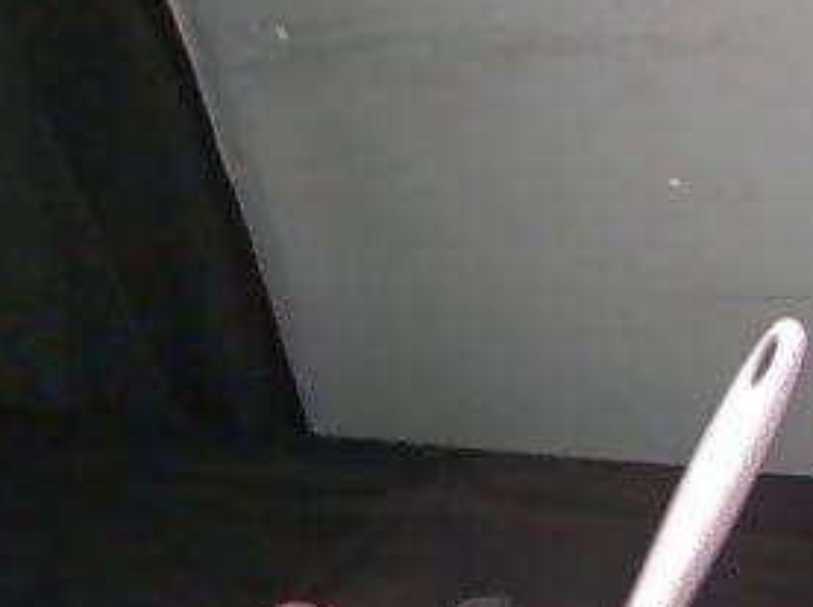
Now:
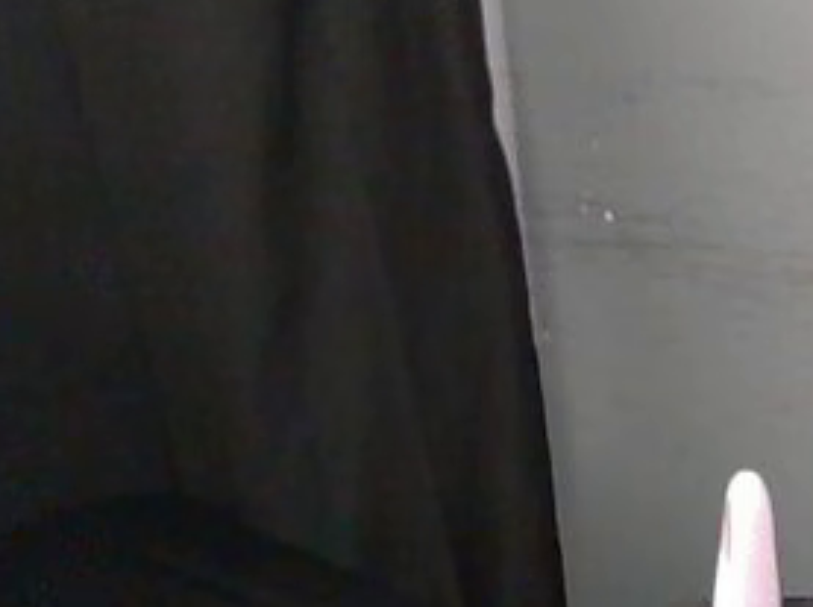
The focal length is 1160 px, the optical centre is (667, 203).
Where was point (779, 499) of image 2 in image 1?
[497, 281]
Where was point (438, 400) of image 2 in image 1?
[135, 251]
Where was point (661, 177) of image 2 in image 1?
out of view
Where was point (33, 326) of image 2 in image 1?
out of view
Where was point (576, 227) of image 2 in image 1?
[250, 49]
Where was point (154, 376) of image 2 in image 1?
out of view
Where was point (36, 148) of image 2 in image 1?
out of view
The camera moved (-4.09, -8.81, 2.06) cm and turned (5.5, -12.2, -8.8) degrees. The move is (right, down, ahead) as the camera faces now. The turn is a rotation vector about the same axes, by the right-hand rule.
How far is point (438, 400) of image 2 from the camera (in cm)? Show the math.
Same point in image 1: (135, 251)
Lens distortion: small
Corrected for the turn = (135, 251) rotated by (-5.5, 12.2, 8.8) degrees = (399, 297)
Shift in y = 297 - 400 = -103 px
Pixels from centre = 297 - 203 = 94 px
Depth = (focal length * move down - pixels from centre * move ahead) / shift = (1160 * (-8.81) - 94 * 2.06) / (-103) = (-10219.6 - 193.64) / (-103) = -10413.24 / (-103) = 101.1 cm
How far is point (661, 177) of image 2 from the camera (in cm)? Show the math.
Same point in image 1: out of view, so can't triangulate
Depth: about 91.3 cm
